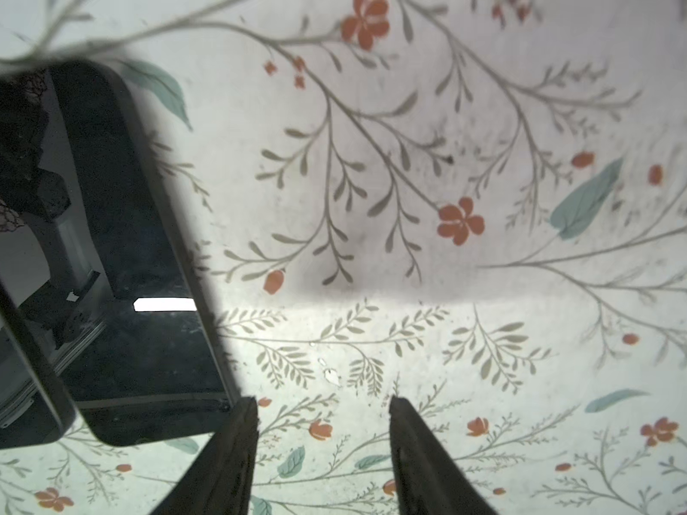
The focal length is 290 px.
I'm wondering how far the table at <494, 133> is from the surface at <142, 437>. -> 20.3 cm
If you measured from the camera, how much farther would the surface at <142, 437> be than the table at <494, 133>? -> 2.9 cm
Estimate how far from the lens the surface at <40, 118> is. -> 9.1 cm
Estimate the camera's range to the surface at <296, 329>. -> 12.9 cm
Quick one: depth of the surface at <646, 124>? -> 11.4 cm
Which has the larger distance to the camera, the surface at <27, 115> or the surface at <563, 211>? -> the surface at <563, 211>
